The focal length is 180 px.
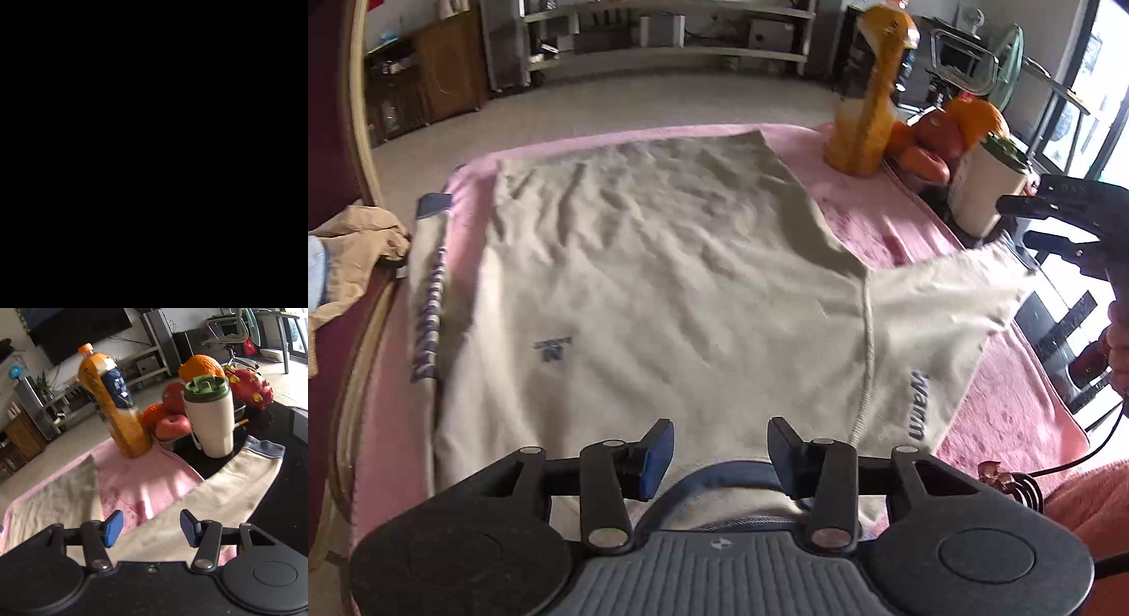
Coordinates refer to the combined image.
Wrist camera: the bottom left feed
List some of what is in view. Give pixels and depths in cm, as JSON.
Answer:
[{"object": "white tumbler", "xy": [211, 426], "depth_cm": 30.0}, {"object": "orange juice bottle", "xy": [116, 403], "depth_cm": 36.2}, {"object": "dark tabletop", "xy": [303, 474], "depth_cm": 23.7}]

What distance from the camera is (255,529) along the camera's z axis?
0.08 m

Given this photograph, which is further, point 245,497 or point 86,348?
point 86,348

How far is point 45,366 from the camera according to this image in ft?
5.80

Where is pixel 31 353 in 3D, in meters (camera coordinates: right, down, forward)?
(-1.624, -1.486, 1.586)

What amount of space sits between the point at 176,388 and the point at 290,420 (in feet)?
1.01

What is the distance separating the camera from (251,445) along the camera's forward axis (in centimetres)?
33.2

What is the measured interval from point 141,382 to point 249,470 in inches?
88.55

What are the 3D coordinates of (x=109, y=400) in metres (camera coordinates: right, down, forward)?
(-0.094, -0.132, 0.352)

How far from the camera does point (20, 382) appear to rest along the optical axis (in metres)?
1.61

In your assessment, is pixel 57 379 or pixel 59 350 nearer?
pixel 59 350

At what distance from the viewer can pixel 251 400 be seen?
39.0 cm

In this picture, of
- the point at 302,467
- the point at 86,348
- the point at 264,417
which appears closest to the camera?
the point at 302,467

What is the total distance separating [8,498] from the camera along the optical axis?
5.144ft

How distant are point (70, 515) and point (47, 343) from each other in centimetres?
236.5

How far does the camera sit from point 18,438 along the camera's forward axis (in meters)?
1.84

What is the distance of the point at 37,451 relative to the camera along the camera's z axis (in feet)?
6.69

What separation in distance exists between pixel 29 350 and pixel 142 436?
96.53 inches
